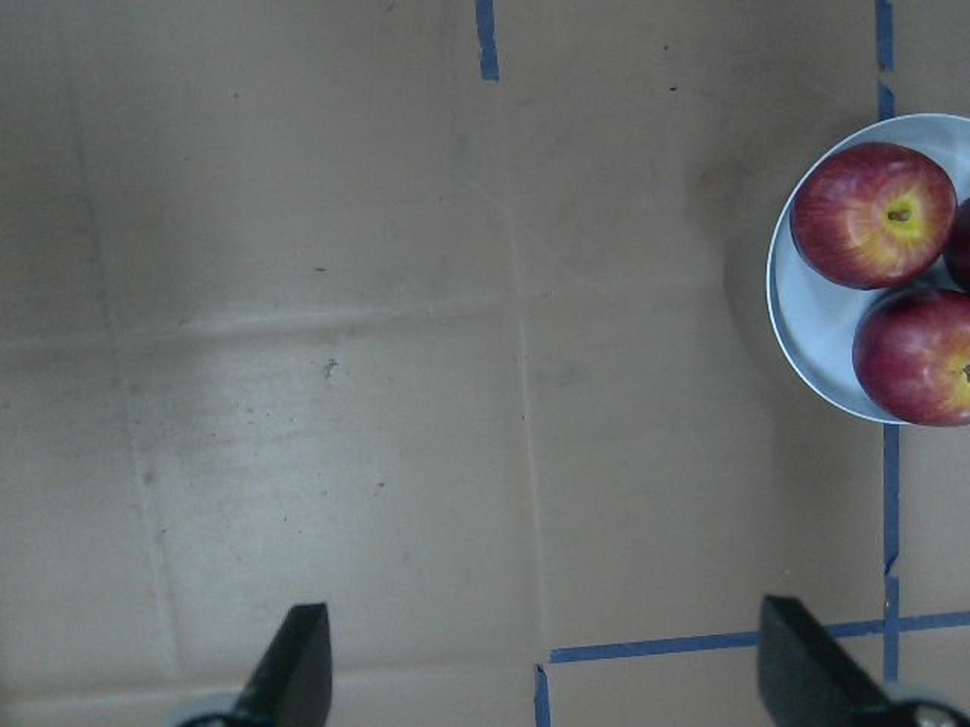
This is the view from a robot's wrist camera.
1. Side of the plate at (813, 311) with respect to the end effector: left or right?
Right
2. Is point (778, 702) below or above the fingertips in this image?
Below
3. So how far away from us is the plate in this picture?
Around 17.0in
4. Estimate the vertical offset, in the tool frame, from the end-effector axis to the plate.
Up by 2.6in
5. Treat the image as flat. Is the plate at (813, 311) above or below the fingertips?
Above
